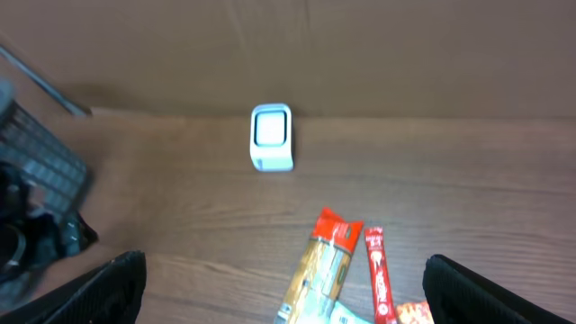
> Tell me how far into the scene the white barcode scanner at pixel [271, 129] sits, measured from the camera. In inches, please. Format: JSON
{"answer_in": 24.6}
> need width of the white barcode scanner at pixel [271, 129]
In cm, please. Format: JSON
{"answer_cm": 8.9}
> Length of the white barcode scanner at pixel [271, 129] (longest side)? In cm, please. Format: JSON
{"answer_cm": 14.7}
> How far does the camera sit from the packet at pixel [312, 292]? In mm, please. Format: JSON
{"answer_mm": 475}
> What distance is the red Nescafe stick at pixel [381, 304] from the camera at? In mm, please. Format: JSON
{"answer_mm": 471}
